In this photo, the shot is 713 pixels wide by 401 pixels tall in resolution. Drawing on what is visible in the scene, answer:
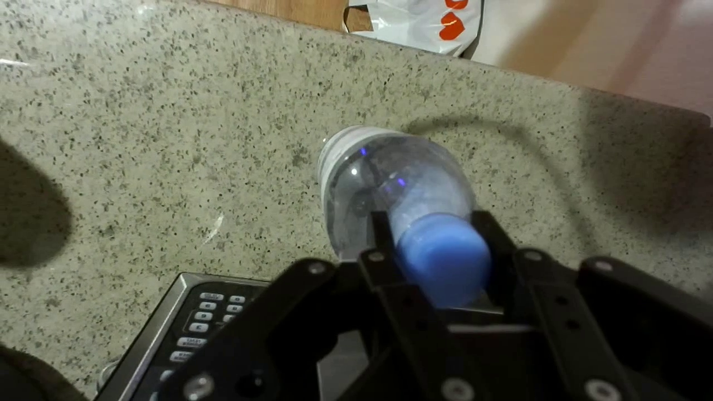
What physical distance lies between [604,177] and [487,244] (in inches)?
14.12

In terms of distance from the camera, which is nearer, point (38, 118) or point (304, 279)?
point (304, 279)

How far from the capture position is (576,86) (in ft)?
1.342

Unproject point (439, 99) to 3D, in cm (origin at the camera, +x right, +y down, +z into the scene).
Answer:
(7.6, -9.6, 38.5)

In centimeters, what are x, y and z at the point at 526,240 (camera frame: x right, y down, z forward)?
(17.8, 4.2, 43.5)

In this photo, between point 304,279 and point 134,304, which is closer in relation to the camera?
point 304,279

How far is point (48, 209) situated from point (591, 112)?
514mm

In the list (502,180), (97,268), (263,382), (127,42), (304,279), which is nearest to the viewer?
(263,382)

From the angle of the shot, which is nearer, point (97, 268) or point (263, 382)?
point (263, 382)

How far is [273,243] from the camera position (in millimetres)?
389

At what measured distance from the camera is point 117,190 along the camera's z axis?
0.355m

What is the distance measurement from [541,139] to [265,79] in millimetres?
275

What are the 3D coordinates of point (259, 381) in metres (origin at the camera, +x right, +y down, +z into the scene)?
(-0.020, 0.036, 0.082)

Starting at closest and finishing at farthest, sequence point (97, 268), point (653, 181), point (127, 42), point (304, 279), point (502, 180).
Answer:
point (304, 279)
point (127, 42)
point (97, 268)
point (502, 180)
point (653, 181)

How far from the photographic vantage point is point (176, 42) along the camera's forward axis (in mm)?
338

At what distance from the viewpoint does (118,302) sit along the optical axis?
1.232 feet

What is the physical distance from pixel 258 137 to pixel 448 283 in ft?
0.879

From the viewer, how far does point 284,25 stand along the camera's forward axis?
350 millimetres

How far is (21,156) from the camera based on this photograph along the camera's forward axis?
33.7 cm

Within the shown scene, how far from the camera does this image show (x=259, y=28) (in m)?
0.346

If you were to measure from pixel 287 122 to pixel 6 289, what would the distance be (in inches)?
11.19

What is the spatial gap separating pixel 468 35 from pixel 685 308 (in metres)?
1.013

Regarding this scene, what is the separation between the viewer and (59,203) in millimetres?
349
